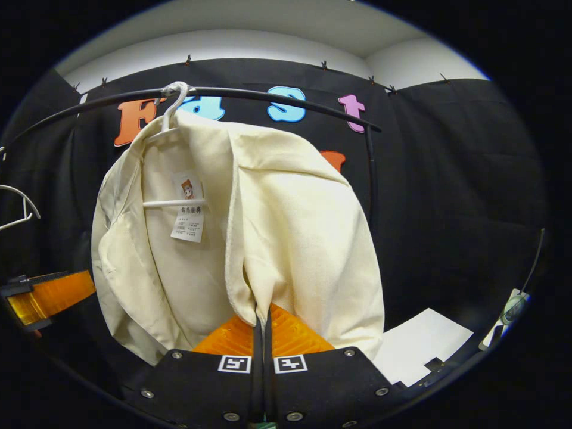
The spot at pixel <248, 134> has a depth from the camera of 16.2 cm.
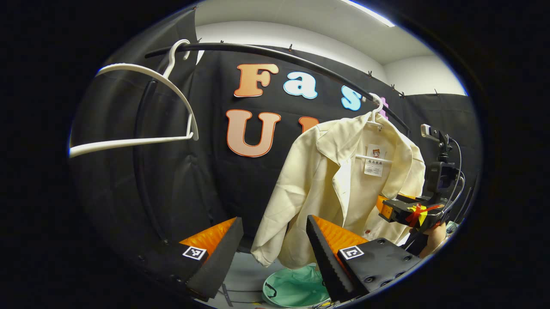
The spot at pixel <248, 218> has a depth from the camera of 89.6 cm.
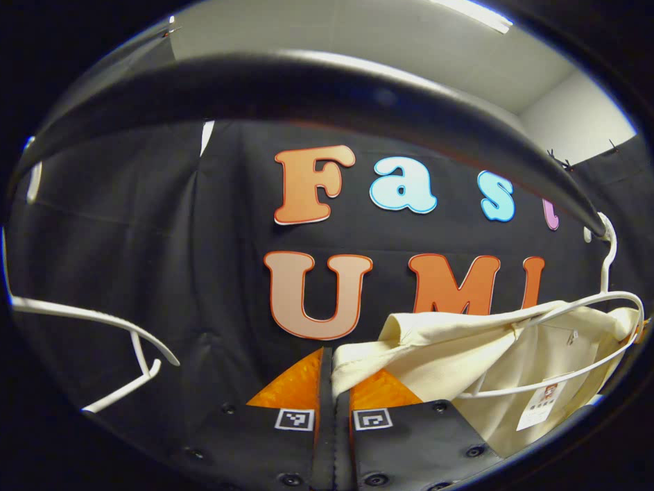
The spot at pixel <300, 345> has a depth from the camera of 62.4 cm.
